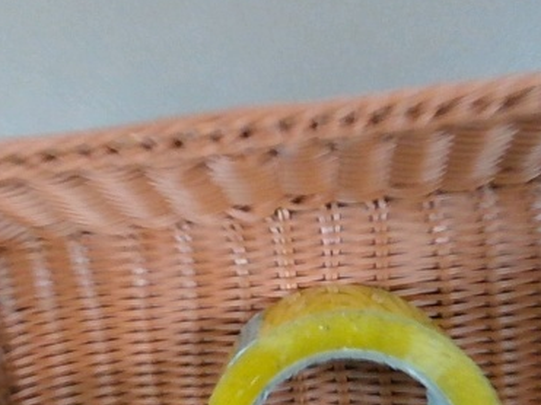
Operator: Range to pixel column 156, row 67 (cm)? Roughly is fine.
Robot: 26 centimetres
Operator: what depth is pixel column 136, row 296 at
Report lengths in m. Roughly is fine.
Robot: 0.26 metres
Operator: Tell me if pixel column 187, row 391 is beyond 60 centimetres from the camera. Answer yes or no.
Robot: No
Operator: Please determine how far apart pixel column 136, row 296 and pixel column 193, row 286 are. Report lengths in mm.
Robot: 27 millimetres
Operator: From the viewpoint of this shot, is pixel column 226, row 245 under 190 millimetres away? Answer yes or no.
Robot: No
